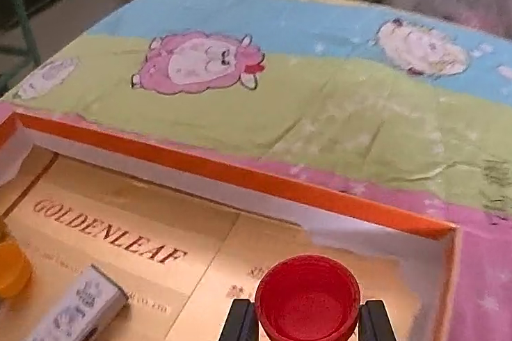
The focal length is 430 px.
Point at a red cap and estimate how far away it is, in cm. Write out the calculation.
Location: (309, 297)
Endpoints: (255, 305), (359, 305)
Span in pixels = 359 − 255 = 104 px
Physical span ≈ 3.0 cm
Depth = focal length × physical span ÷ span in pixels = 430 × 3.0 ÷ 104 = 12.4 cm
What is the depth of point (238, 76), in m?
0.329
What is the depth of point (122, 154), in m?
0.236
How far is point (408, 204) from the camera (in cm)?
24.4
